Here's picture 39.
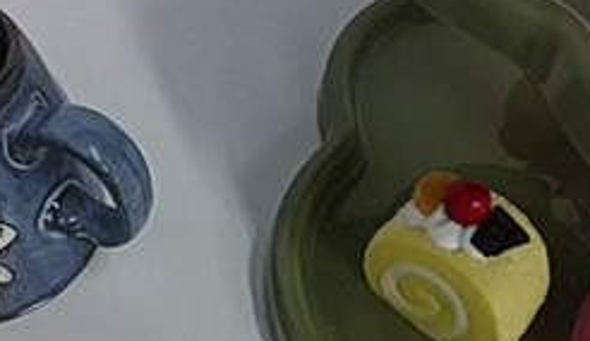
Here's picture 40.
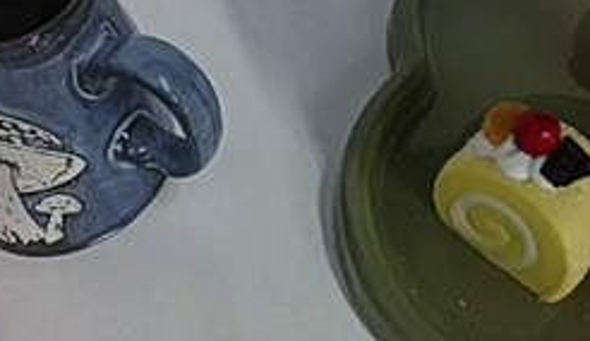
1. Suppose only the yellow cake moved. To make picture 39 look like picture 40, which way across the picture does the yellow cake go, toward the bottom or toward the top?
toward the top
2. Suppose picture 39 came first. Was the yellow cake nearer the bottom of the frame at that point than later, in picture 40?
yes
